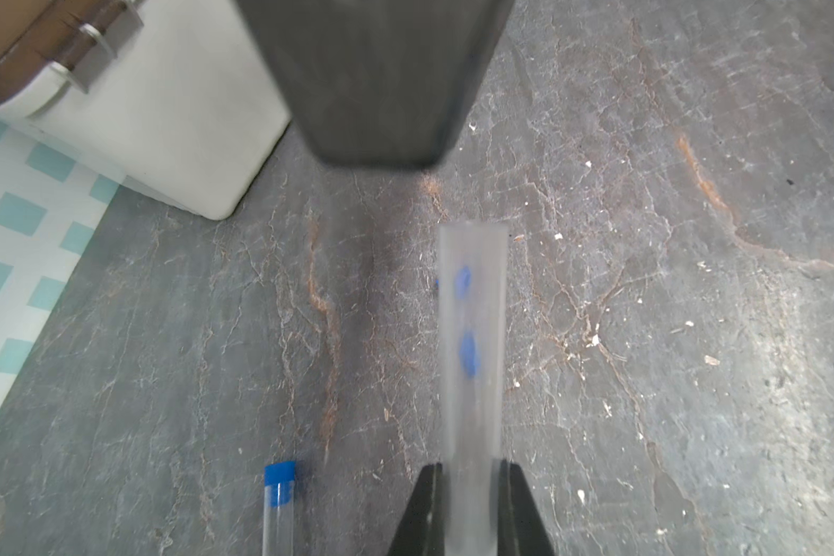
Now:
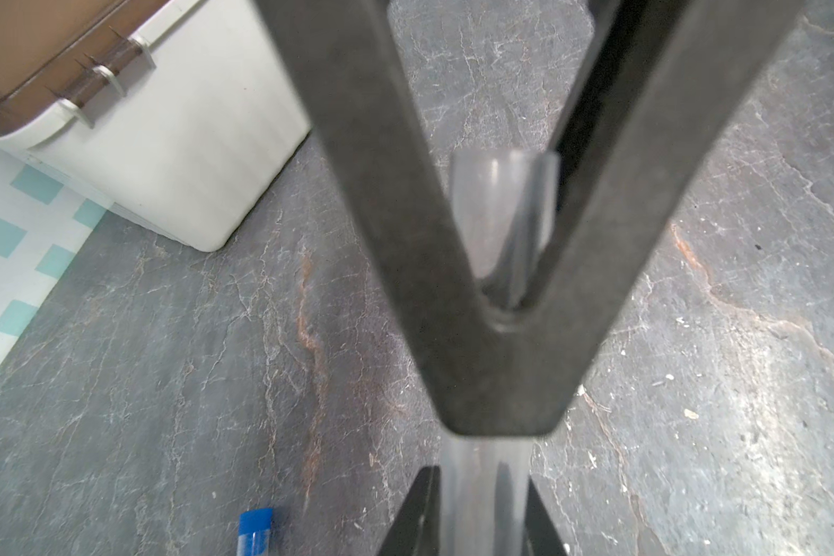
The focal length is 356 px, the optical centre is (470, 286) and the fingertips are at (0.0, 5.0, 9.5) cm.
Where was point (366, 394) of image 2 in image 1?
[378, 352]
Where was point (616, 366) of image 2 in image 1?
[633, 315]
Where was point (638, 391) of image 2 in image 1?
[655, 340]
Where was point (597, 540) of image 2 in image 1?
[613, 486]
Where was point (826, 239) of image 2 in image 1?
out of view
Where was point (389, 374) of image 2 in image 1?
[400, 332]
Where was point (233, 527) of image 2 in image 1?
[260, 479]
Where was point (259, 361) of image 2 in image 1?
[274, 324]
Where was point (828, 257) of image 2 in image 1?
out of view
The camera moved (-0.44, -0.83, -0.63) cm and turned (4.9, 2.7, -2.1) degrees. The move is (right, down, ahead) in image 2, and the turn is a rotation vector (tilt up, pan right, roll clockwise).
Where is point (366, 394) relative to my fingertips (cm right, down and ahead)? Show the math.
Match in image 1: (378, 352)
Lens distortion: small, but non-square pixels can throw off triangulation
Depth ≈ 22.6 cm
Right of the camera ≈ -6.6 cm
Down from the camera ≈ 6.4 cm
From the fingertips = (right, down, depth) − fingertips = (-6.6, 6.4, 22.6) − (0.0, 5.0, 9.5) = (-6.6, 1.4, 13.1) cm
Would closing now pinch that exact spot? no
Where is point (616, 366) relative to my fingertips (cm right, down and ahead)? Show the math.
Match in image 1: (633, 315)
Lens distortion: small, but non-square pixels can throw off triangulation
Depth ≈ 20.1 cm
Right of the camera ≈ 8.3 cm
Down from the camera ≈ 4.2 cm
From the fingertips = (right, down, depth) − fingertips = (8.3, 4.2, 20.1) − (0.0, 5.0, 9.5) = (8.3, -0.8, 10.6) cm
Would closing now pinch that exact spot? no
